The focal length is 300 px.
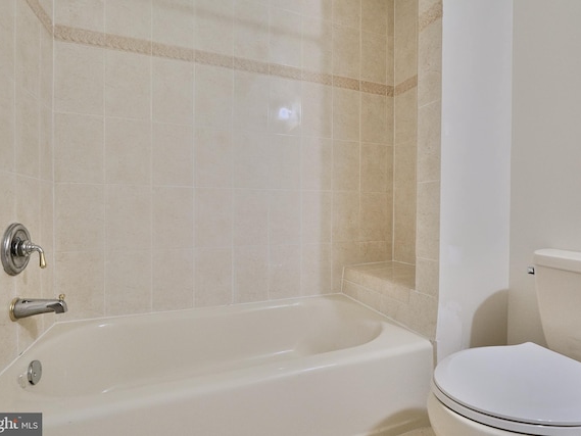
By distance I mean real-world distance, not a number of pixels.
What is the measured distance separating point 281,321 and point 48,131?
1.43 metres

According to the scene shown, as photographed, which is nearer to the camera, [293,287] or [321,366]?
[321,366]

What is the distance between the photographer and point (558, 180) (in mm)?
1138

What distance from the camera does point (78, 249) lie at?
1.42 metres

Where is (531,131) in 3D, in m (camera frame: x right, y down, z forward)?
(1.02, -0.37, 1.23)

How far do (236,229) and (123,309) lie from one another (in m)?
0.67

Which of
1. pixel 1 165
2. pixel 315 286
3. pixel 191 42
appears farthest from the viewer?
pixel 315 286

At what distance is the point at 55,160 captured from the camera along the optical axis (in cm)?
137

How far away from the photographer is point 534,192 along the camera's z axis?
4.02 ft

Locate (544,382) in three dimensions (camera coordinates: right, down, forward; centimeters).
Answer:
(70, 46, 80)

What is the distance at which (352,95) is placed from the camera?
187 centimetres

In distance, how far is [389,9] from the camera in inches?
77.5

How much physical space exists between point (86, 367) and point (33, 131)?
1.00m

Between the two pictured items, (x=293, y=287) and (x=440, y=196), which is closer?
(x=440, y=196)

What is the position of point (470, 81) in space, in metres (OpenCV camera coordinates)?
(0.75, -0.57, 1.22)

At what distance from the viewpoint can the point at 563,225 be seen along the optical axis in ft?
3.69

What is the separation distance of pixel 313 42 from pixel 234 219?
1.16 metres

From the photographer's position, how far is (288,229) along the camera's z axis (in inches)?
69.0

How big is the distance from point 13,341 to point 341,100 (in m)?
1.90

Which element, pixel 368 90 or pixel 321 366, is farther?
pixel 368 90

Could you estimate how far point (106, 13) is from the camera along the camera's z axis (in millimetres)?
1426

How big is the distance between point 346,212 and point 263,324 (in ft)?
2.73

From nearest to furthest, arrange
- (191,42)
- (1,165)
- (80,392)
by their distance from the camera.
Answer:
(1,165) → (80,392) → (191,42)
